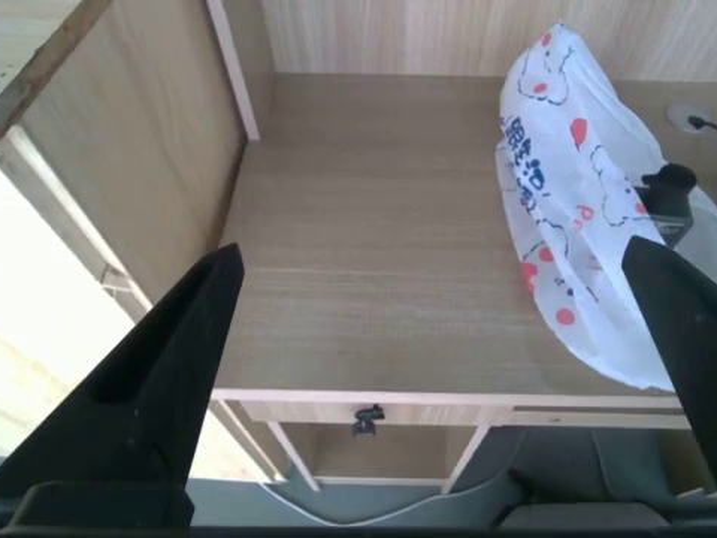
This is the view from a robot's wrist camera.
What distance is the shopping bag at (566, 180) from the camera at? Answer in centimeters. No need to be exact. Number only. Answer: 44
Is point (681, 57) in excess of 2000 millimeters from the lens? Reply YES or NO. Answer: NO
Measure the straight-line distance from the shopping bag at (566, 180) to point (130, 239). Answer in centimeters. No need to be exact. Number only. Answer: 38
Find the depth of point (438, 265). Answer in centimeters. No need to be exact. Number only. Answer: 52
